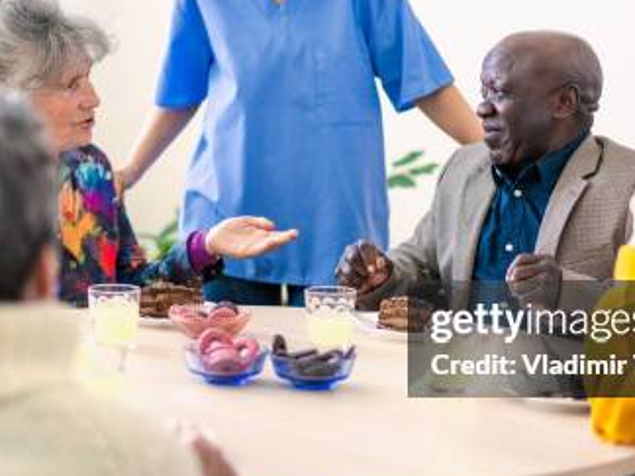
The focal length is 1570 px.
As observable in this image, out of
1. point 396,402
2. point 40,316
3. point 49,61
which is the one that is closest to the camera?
point 40,316

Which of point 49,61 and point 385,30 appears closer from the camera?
point 49,61

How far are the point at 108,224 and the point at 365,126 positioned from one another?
29.7 inches

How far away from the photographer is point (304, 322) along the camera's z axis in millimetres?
2660

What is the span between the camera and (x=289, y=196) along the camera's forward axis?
3.39 meters

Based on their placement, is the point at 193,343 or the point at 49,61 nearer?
the point at 193,343

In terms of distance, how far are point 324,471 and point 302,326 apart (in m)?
0.81

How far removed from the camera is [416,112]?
5086mm

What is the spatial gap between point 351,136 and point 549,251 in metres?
0.85

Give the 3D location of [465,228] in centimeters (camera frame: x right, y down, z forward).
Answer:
(26, -2, 280)

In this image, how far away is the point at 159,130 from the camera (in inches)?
141

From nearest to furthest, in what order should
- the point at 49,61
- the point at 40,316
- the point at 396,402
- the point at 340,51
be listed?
the point at 40,316 < the point at 396,402 < the point at 49,61 < the point at 340,51

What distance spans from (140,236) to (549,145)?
3.13 m

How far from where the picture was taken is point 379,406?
2.13 m

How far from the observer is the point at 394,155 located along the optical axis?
16.8ft

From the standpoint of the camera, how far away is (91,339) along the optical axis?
2.45 meters

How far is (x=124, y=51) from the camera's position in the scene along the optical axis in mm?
5656

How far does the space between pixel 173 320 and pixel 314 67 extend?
98 centimetres

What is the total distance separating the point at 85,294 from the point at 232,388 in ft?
2.17

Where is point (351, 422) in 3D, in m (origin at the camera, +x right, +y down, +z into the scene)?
(0.04, 0.24, 2.04)

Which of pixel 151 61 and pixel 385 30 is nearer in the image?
pixel 385 30

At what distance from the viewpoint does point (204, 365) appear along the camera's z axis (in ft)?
7.29

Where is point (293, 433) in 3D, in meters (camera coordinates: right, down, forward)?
(-0.03, 0.25, 1.98)
